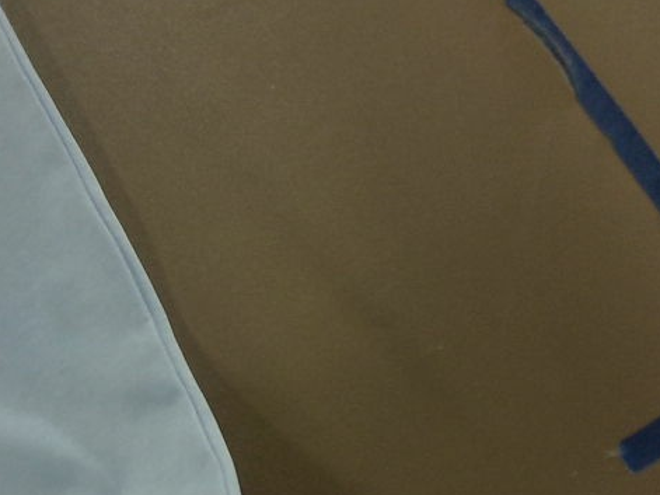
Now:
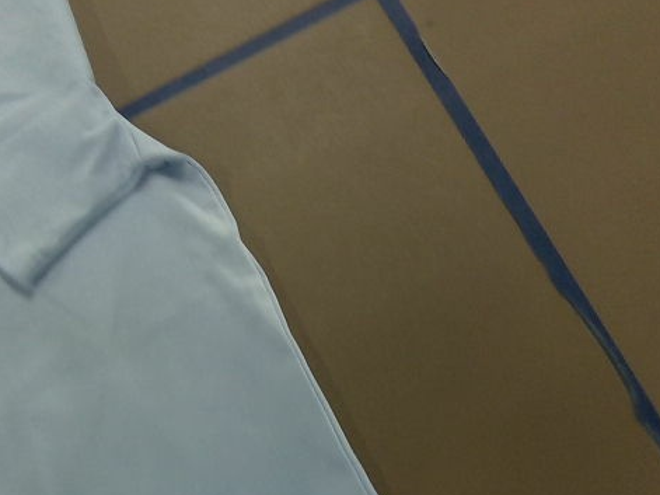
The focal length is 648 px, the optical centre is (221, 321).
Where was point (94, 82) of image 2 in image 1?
out of view
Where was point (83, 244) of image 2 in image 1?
out of view
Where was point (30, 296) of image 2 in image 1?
out of view
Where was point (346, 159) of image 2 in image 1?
out of view
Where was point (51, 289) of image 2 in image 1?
out of view
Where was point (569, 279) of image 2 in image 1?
out of view
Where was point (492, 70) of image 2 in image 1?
out of view
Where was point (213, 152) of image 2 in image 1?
out of view
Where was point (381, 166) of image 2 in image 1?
out of view
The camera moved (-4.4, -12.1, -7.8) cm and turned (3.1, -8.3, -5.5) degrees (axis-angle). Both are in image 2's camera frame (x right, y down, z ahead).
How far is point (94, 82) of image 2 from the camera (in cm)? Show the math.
In image 1: out of view, so can't triangulate
Estimated depth ≈ 37.9 cm
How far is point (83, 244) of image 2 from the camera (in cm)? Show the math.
In image 1: out of view, so can't triangulate
Estimated depth ≈ 35.6 cm
